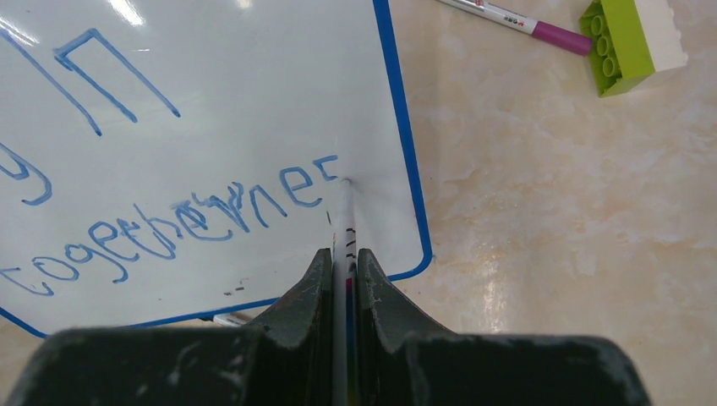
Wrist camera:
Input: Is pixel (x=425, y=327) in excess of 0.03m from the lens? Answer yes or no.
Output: yes
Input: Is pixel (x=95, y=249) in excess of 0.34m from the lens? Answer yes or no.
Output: no
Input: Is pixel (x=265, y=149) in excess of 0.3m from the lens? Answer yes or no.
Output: no
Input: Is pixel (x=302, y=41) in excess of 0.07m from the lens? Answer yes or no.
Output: yes
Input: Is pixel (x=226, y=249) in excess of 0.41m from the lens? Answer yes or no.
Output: no
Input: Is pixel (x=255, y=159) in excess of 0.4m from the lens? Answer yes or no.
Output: no
